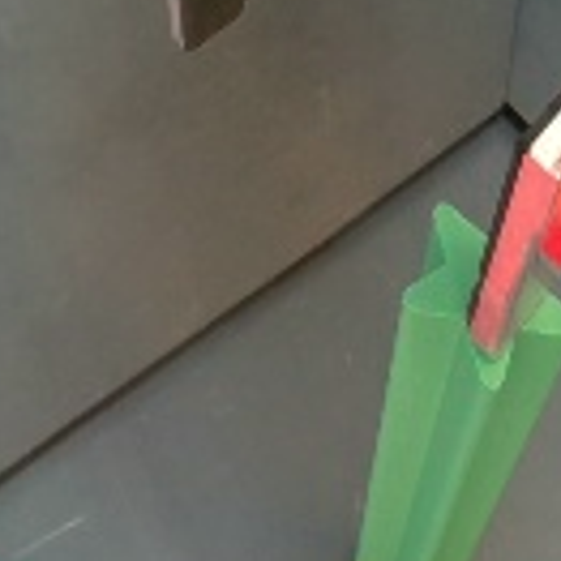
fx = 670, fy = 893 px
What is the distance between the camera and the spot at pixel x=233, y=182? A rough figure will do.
30 centimeters.
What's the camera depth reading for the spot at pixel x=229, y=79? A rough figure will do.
30 centimeters.
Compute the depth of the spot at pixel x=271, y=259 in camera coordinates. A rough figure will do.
31 centimeters.
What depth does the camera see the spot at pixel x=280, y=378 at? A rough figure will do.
30 centimeters.
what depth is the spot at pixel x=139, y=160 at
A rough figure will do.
29 centimeters.
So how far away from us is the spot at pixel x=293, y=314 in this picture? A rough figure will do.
31 centimeters.
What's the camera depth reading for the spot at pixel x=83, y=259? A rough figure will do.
28 centimeters.
